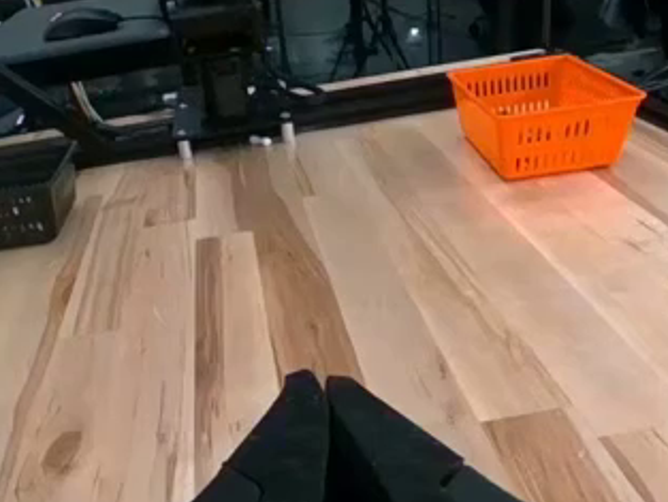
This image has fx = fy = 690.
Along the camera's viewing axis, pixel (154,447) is 32 centimeters out.
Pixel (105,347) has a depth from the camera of 40 centimeters.
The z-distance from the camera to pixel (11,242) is 54 centimeters.
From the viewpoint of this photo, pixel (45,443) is 33 centimeters away.
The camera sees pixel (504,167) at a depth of 56 centimeters.
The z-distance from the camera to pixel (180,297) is 45 centimeters.
